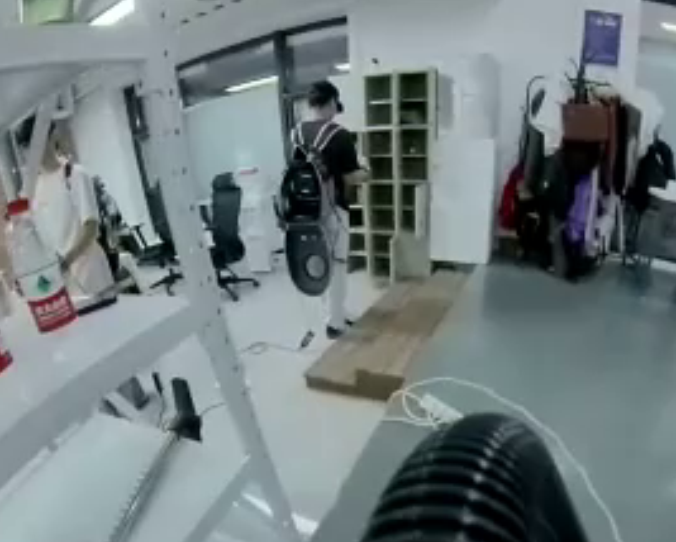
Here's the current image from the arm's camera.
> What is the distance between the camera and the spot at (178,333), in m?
0.617 metres
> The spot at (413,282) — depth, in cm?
312.6 centimetres
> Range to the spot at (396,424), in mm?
1297 millimetres
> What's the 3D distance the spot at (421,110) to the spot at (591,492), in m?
2.976 metres
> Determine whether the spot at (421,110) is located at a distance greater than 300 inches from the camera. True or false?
False
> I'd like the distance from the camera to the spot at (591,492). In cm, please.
85.4 centimetres
